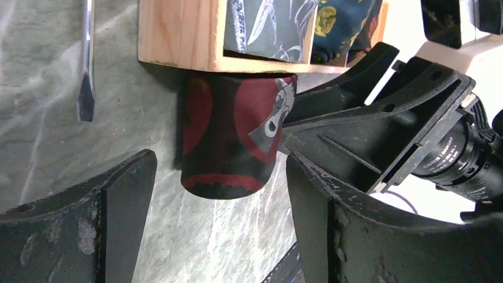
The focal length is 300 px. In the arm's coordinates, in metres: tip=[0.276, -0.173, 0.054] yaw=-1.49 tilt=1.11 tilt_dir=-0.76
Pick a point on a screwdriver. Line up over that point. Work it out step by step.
Screwdriver: pixel (87, 44)
Where the gripper would land: (157, 139)
Offset right in the picture: about -0.045 m
Offset up in the picture: about 0.054 m
Picture right, in the arm's axes = (cos(yaw), sin(yaw)) = (cos(-1.49), sin(-1.49)) = (0.081, -0.997)
Picture up, in the arm's axes = (-sin(yaw), cos(yaw)) = (0.997, 0.081)
Move = offset right * picture right + offset up * picture up = -0.045 * (0.081, -0.997) + 0.054 * (0.997, 0.081) = (0.050, 0.049) m
New position = tip + move = (0.276, -0.173) + (0.050, 0.049) = (0.326, -0.124) m
Distance to move = sqrt(0.050^2 + 0.049^2) = 0.070 m
Lined up before moving (within 0.02 m)? 0.070 >= 0.02, so no
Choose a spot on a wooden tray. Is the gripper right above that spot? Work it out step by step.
Wooden tray: pixel (179, 16)
Where the gripper would land: (157, 139)
Offset right in the picture: about -0.013 m (measured in the arm's xy plane; from this camera angle, the point appears right of the landing spot)
Offset up in the picture: about 0.066 m
Picture right, in the arm's axes = (cos(yaw), sin(yaw)) = (cos(-1.49), sin(-1.49)) = (0.081, -0.997)
Picture up, in the arm's axes = (-sin(yaw), cos(yaw)) = (0.997, 0.081)
Move = offset right * picture right + offset up * picture up = -0.013 * (0.081, -0.997) + 0.066 * (0.997, 0.081) = (0.065, 0.018) m
New position = tip + move = (0.276, -0.173) + (0.065, 0.018) = (0.341, -0.155) m
Distance to move = sqrt(0.065^2 + 0.018^2) = 0.067 m
Lined up (within 0.02 m)? 0.067 >= 0.02, so no
